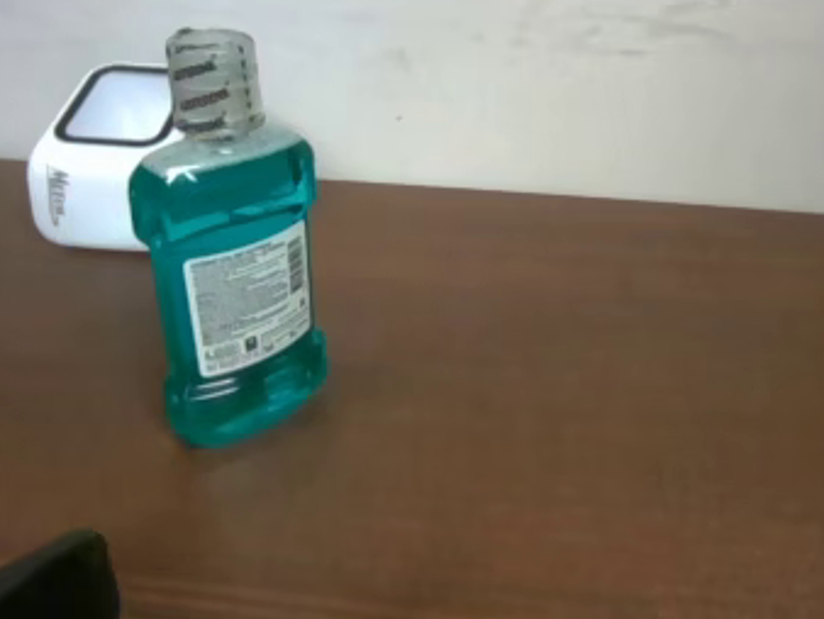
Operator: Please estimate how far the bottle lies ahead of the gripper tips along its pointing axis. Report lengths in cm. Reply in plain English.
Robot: Estimated 22.0 cm.
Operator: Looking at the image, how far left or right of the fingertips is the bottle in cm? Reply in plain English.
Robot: Should be 10.7 cm to the left.
